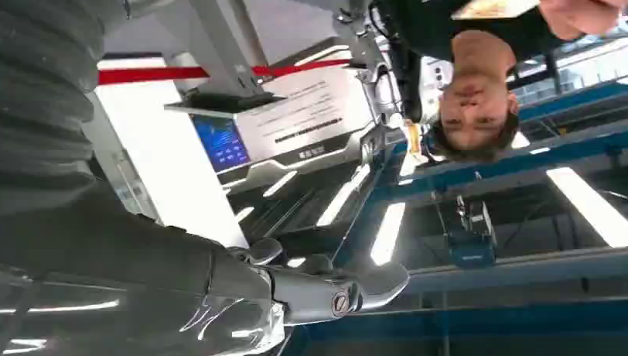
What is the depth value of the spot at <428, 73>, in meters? Approximately 1.82 m
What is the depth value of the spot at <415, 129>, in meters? Approximately 1.97 m
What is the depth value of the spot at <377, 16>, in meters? Approximately 1.86 m
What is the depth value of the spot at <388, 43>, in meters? Approximately 1.86 m
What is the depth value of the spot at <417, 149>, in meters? Approximately 2.06 m
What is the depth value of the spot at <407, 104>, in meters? Approximately 1.88 m
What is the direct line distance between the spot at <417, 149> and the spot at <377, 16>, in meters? Approximately 0.81 m
